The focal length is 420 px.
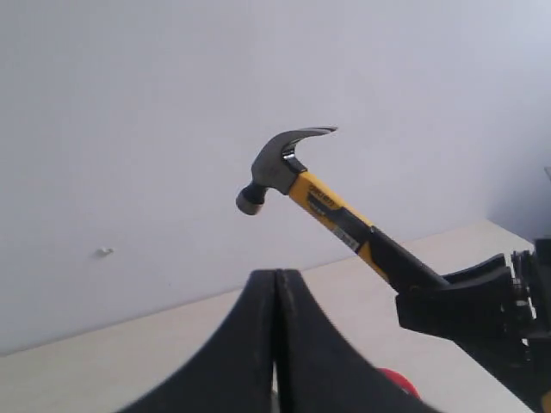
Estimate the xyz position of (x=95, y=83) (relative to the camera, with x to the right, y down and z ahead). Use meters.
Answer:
(-0.197, -0.114, 0.472)

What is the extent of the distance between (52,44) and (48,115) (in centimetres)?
7.6

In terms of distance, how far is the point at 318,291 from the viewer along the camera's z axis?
0.755 metres

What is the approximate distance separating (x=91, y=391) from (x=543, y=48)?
0.997m

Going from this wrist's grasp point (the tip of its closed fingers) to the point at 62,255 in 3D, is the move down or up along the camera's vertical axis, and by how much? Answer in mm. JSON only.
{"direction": "down", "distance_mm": 56}

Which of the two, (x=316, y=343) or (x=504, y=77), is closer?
(x=316, y=343)

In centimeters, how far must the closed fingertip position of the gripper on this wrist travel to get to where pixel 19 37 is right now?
43.0

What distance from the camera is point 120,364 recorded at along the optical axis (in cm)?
57.1

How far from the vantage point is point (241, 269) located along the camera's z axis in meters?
0.719

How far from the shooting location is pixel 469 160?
36.22 inches

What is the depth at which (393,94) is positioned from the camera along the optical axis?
0.711 meters

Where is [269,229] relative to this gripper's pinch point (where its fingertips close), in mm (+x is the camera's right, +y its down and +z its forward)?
(-8, 39, 591)

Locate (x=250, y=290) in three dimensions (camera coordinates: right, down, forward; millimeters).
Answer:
(-5, 24, 100)

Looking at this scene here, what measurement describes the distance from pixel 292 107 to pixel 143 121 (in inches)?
8.47

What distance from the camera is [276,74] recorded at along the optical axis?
1.908 ft

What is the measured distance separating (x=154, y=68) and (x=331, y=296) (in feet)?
1.570

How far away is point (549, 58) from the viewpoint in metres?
0.894

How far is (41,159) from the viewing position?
18.91 inches

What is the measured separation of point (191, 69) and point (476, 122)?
2.037 ft

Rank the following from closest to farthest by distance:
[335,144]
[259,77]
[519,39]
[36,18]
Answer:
[36,18], [259,77], [335,144], [519,39]

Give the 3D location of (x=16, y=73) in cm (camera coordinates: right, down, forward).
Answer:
(-25.9, -11.5, 43.1)

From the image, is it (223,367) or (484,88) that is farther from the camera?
(484,88)

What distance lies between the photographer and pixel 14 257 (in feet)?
1.690

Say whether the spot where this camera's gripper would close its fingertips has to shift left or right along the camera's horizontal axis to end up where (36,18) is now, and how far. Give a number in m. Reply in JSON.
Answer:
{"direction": "left", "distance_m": 0.234}

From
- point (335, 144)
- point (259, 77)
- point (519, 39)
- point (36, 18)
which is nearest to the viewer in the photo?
point (36, 18)

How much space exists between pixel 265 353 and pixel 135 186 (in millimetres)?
509

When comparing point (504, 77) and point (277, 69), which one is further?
point (504, 77)
